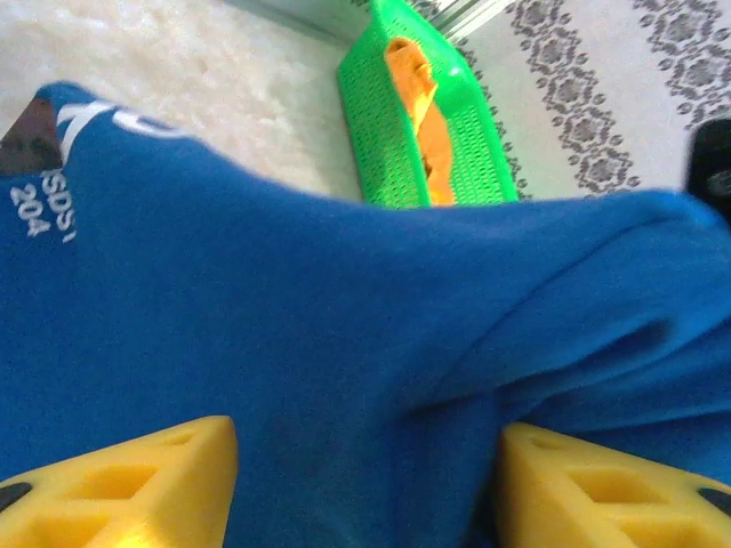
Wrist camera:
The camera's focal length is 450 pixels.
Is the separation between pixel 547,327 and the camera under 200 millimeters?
Yep.
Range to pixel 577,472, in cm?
Around 7.1 centimeters.
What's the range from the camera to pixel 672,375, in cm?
Around 7.6 centimeters.
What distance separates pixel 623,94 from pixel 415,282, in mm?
Around 638 millimeters.
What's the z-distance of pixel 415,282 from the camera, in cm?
Around 8.5 centimeters.
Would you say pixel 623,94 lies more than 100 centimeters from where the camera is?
Nope.
